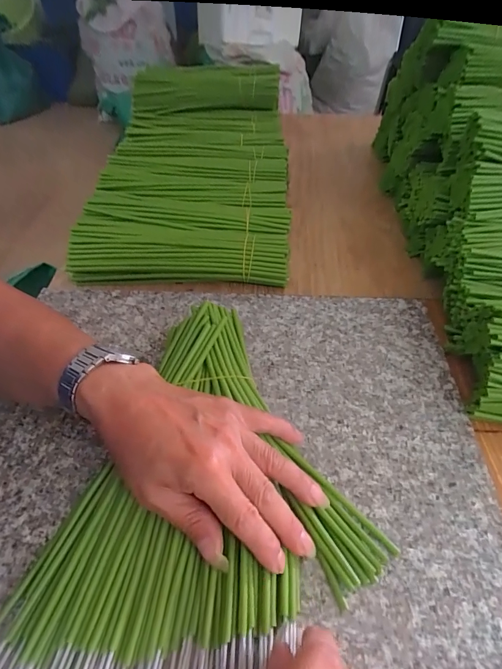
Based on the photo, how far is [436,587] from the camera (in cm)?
26.6

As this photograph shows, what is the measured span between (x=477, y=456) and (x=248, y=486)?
0.207 metres

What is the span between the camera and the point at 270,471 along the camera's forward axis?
27.8 centimetres

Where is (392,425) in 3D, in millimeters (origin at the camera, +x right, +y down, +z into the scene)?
(126, 81, 348)

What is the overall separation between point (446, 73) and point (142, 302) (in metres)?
0.492

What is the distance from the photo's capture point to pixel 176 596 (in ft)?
0.816

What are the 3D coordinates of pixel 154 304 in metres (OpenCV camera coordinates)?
(-0.112, -0.035, 0.453)

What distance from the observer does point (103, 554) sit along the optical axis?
0.267 metres

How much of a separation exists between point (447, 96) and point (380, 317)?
10.88 inches

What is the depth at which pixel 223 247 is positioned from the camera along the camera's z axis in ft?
1.486

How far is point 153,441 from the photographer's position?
0.817 feet

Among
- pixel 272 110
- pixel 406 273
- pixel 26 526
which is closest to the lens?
pixel 26 526

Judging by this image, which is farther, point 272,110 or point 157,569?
point 272,110

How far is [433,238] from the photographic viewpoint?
1.596 ft

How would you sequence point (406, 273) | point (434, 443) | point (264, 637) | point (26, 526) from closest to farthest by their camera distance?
point (264, 637) → point (26, 526) → point (434, 443) → point (406, 273)

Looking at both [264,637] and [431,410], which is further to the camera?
[431,410]

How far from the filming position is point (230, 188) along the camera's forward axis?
548mm

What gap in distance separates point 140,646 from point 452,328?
388mm

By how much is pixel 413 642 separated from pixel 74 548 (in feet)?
0.766

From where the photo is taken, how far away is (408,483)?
31.3 centimetres

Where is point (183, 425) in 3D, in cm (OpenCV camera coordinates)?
(-4.5, 6.1, 26.1)

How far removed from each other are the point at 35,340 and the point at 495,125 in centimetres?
47.6

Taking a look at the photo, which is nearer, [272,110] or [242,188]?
[242,188]
